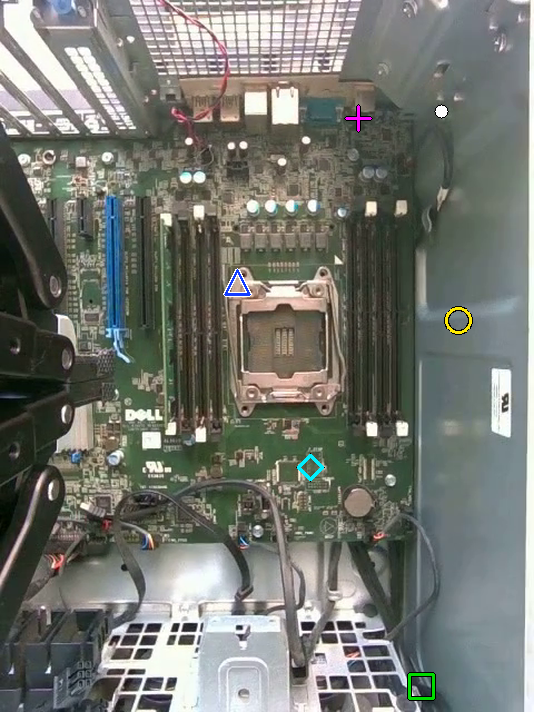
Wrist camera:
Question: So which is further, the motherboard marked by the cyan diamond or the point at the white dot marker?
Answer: the motherboard marked by the cyan diamond

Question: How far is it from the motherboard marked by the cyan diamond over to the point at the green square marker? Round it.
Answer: about 16 cm

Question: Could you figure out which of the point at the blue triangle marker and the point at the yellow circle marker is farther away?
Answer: the point at the blue triangle marker

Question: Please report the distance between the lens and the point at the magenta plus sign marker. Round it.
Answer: about 30 cm

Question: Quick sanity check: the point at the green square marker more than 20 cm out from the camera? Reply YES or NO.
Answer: YES

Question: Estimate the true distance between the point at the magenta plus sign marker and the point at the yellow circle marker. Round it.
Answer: about 16 cm

